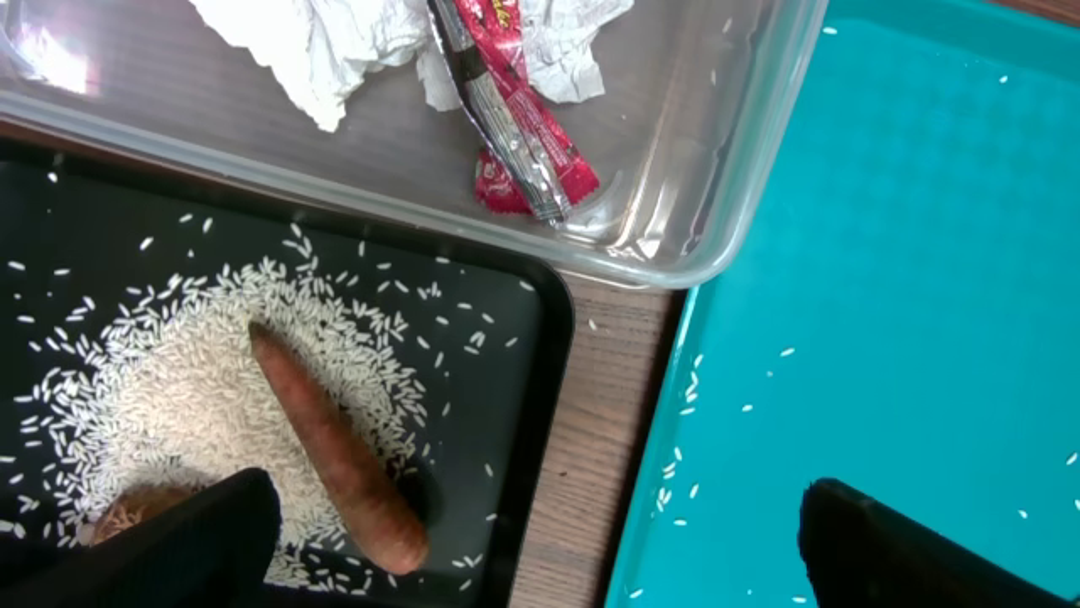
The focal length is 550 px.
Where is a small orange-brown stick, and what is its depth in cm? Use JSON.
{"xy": [340, 456], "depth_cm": 23.0}
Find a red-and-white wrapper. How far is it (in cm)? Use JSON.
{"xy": [552, 142], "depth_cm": 21.5}
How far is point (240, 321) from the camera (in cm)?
24.3
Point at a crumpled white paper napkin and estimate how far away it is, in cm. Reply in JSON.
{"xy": [340, 43], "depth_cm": 19.2}
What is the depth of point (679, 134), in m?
0.249
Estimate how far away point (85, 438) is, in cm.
24.4
